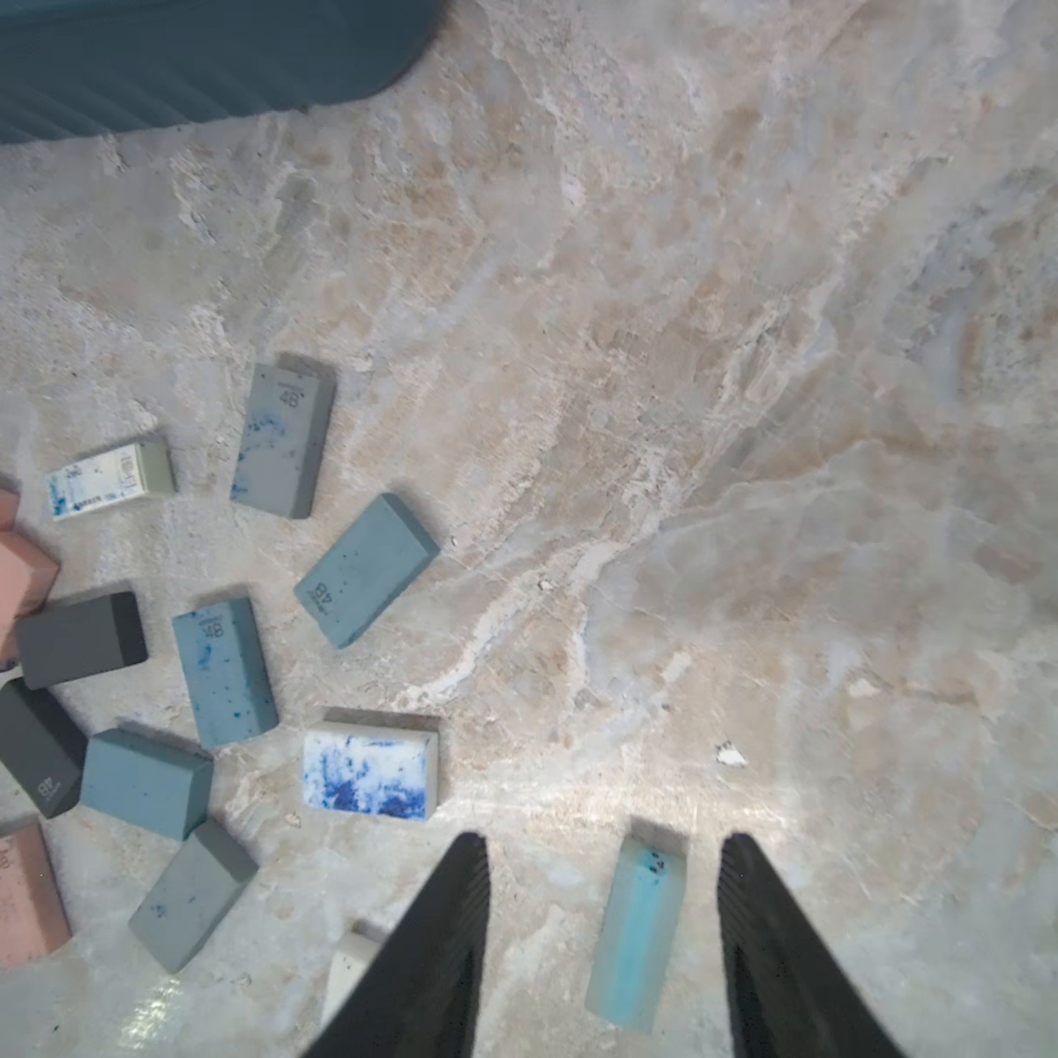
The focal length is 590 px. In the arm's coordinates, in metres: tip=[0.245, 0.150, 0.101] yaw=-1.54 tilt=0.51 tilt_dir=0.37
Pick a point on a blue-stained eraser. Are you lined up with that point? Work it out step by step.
Blue-stained eraser: at (144, 780)
Spot straight below the gripper: (666, 709)
Error right in the image ≈ -0.181 m
Error up in the image ≈ -0.031 m
Image right, in the arm's axes = (cos(yaw), sin(yaw)) = (cos(-1.54), sin(-1.54)) = (0.031, -1.000)
Image up, in the arm's axes = (-sin(yaw), cos(yaw)) = (1.000, 0.031)
Move = error right × image right + error up × image up = -0.181 × (0.031, -1.000) + (-0.031) × (1.000, 0.031) = (-0.037, 0.180) m
Target = tip + move = (0.245, 0.150) + (-0.037, 0.180) = (0.208, 0.330) m
Distance to move = √((-0.037)² + 0.180²) = 0.184 m
Lined up (within 0.02 m)? 0.184 ≥ 0.02, so no
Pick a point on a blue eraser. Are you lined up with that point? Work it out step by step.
Blue eraser: at (219, 648)
Spot straight below the gripper: (666, 709)
Error right in the image ≈ -0.149 m
Error up in the image ≈ 0.014 m
Image right, in the arm's axes = (cos(yaw), sin(yaw)) = (cos(-1.54), sin(-1.54)) = (0.031, -1.000)
Image up, in the arm's axes = (-sin(yaw), cos(yaw)) = (1.000, 0.031)
Move = error right × image right + error up × image up = -0.149 × (0.031, -1.000) + 0.014 × (1.000, 0.031) = (0.009, 0.149) m
Target = tip + move = (0.245, 0.150) + (0.009, 0.149) = (0.254, 0.299) m
Distance to move = √(0.009² + 0.149²) = 0.149 m
Lined up (within 0.02 m)? 0.149 ≥ 0.02, so no
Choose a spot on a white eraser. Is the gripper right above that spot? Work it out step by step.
White eraser: at (120, 475)
Spot straight below the gripper: (666, 709)
Error right in the image ≈ -0.185 m
Error up in the image ≈ 0.068 m
Image right, in the arm's axes = (cos(yaw), sin(yaw)) = (cos(-1.54), sin(-1.54)) = (0.031, -1.000)
Image up, in the arm's axes = (-sin(yaw), cos(yaw)) = (1.000, 0.031)
Move = error right × image right + error up × image up = -0.185 × (0.031, -1.000) + 0.068 × (1.000, 0.031) = (0.062, 0.187) m
Target = tip + move = (0.245, 0.150) + (0.062, 0.187) = (0.307, 0.337) m
Distance to move = √(0.062² + 0.187²) = 0.197 m
Lined up (within 0.02 m)? 0.197 ≥ 0.02, so no
